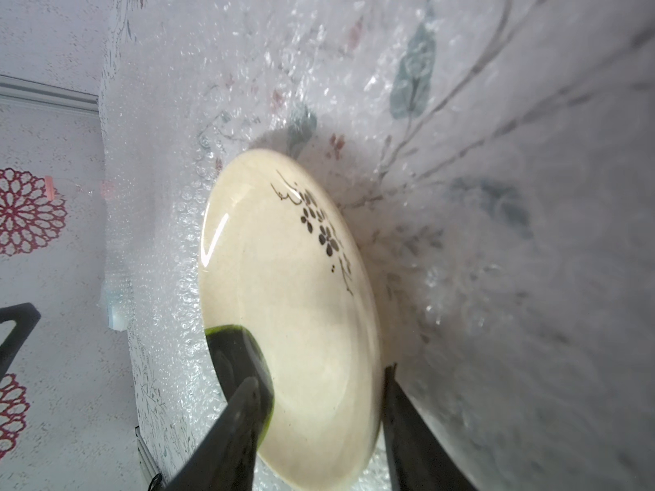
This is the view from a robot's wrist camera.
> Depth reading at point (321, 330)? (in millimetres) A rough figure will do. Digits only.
126
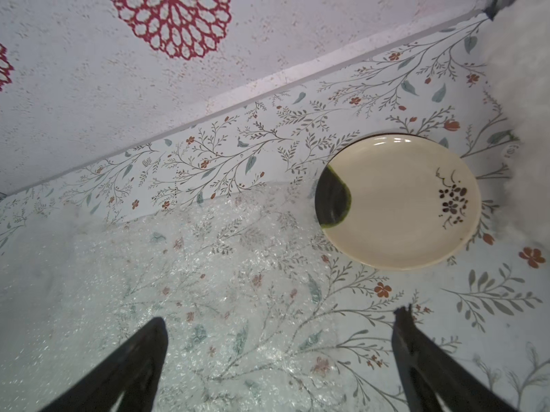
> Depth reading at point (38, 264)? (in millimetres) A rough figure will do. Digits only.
454
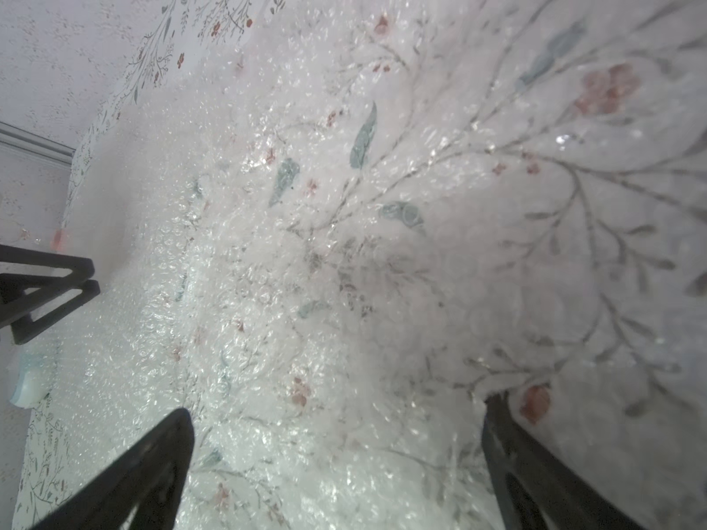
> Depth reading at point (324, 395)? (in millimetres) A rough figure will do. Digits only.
143
